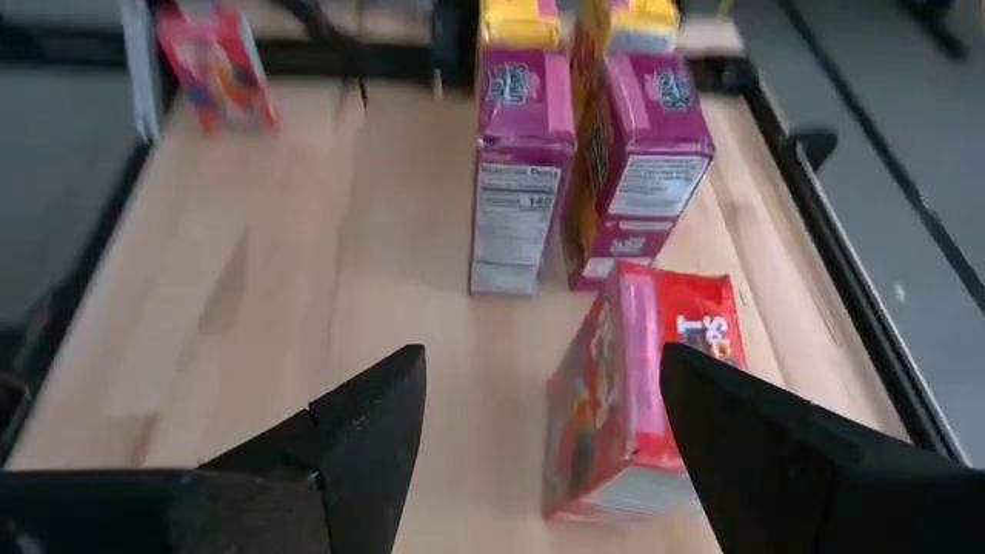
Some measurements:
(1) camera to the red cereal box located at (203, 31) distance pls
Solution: 47.1 centimeters
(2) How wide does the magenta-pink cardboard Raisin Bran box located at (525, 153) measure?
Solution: 4.1 centimeters
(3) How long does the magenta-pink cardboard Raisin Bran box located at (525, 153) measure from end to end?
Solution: 13.3 centimeters
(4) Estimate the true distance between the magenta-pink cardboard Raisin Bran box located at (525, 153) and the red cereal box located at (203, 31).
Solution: 43.2 centimeters
